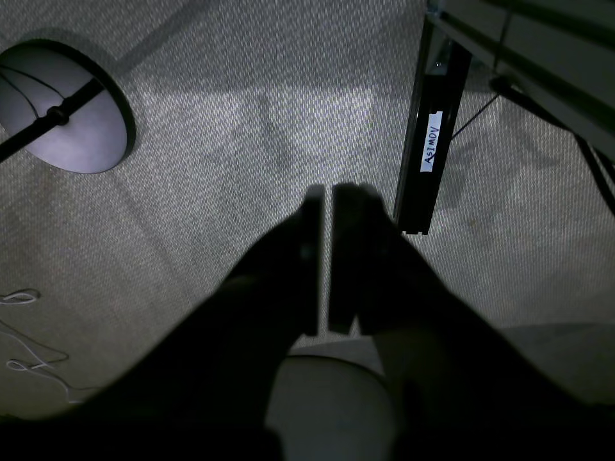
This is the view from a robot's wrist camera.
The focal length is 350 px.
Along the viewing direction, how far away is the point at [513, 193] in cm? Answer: 58.0
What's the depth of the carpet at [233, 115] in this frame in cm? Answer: 57.7
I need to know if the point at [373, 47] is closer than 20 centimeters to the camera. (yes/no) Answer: no
